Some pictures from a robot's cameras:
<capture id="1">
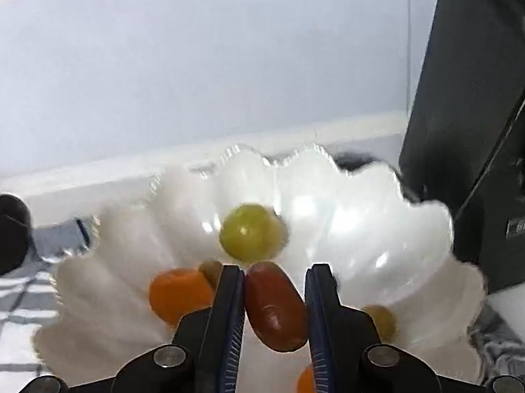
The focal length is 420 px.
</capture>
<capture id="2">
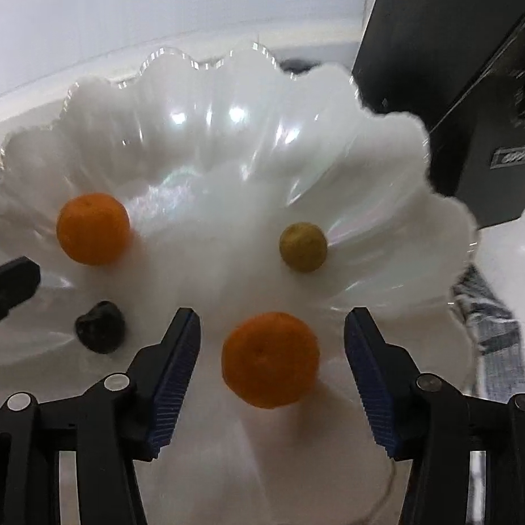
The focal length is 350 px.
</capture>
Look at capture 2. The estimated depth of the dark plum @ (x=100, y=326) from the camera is 6.4 in.
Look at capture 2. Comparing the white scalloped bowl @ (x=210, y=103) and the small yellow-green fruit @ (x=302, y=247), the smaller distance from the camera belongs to the small yellow-green fruit.
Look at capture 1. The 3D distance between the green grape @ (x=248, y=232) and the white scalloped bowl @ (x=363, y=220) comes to 3.5 in.
